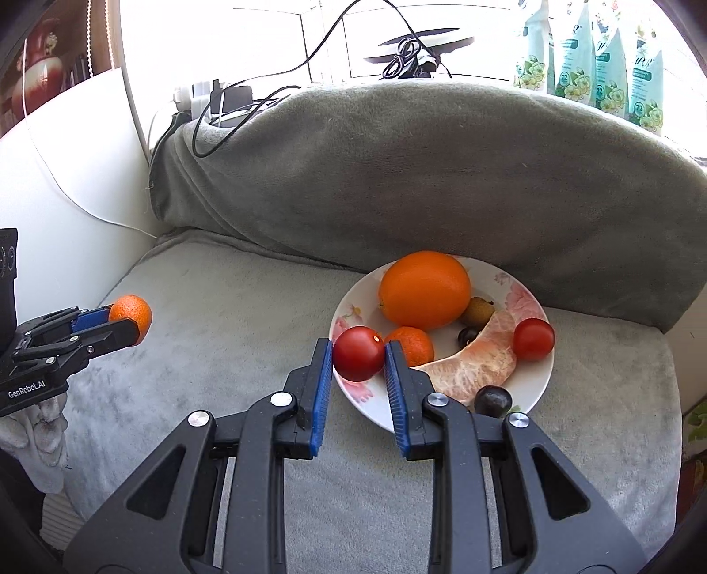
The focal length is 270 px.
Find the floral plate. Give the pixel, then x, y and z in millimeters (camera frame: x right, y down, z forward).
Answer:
[526,300], at (150, 19, 203)

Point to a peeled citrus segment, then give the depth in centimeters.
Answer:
(477, 371), 16.2 centimeters

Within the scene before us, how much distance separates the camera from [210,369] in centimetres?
22.7

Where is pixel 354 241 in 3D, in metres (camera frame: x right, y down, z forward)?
(-0.001, -0.038, 0.279)

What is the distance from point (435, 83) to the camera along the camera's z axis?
159mm

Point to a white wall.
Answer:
(66,177)

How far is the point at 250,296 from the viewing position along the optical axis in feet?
0.975

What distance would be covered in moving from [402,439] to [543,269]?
0.219 meters

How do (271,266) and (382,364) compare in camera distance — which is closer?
(382,364)

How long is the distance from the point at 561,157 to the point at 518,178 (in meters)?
0.040

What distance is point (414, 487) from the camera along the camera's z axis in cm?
13.7

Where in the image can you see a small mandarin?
(413, 347)

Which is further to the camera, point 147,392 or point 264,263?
point 264,263

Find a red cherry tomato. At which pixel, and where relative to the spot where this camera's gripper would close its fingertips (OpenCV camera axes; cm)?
[359, 359], offset (0.1, -0.2, -1.5)

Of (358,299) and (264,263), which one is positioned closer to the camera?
(358,299)

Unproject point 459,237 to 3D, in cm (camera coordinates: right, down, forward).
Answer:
(9.5, -3.8, 23.3)

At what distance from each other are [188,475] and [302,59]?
1.111 metres

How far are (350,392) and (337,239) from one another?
16.7 centimetres

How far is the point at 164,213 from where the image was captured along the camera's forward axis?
397 mm

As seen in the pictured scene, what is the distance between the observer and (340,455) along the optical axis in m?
0.161

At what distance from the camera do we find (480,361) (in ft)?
0.549

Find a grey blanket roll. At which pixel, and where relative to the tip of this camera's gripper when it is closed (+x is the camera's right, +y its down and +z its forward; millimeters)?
(420, 177), offset (51, -118, 75)

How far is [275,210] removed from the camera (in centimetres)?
28.6
